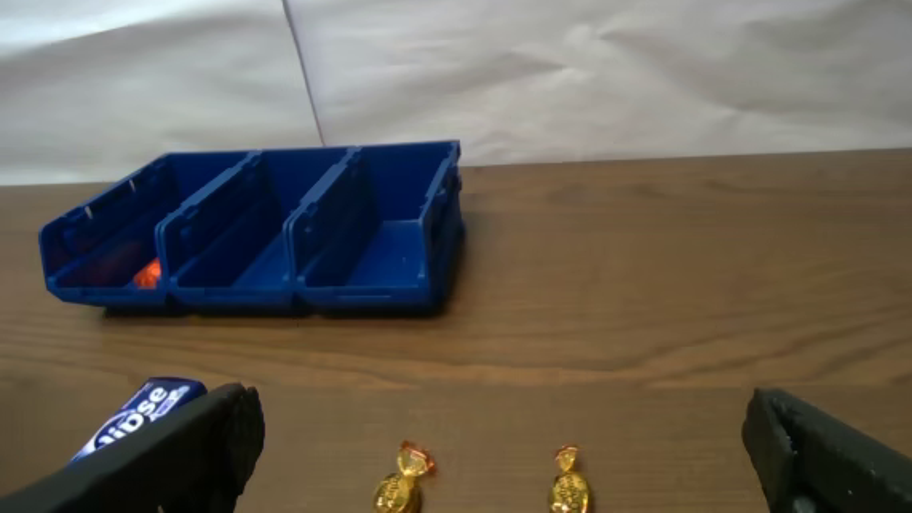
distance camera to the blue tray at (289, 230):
14.4 inches
